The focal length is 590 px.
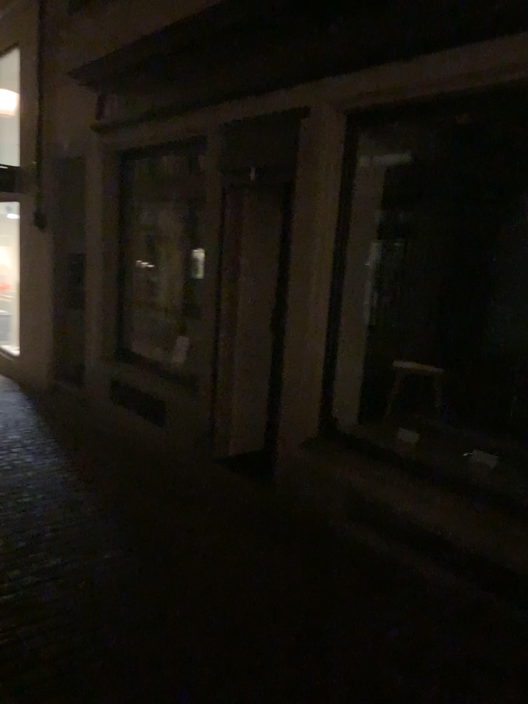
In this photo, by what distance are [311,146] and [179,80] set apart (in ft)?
5.51

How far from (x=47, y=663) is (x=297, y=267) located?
2455 millimetres

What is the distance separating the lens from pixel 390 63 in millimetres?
3043

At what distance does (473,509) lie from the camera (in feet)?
9.40

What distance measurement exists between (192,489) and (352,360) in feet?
4.67

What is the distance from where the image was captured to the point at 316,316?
3.65 meters

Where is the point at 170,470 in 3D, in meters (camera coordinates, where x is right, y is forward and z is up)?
(-0.70, 4.47, -0.96)

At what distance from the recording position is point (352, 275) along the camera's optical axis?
3779 millimetres

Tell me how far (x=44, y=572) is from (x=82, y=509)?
0.77 metres

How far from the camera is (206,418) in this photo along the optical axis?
462 cm

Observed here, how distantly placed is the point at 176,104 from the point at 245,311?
174 cm

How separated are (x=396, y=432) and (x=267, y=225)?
1.86 meters

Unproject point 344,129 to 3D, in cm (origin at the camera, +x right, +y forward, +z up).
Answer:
(48, 350, 128)

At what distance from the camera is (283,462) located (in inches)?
152

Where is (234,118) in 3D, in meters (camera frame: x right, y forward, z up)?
(-0.20, 3.95, 1.52)

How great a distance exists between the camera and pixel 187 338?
4.77 m

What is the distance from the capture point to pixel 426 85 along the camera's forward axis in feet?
9.51

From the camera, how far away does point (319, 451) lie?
3.64m
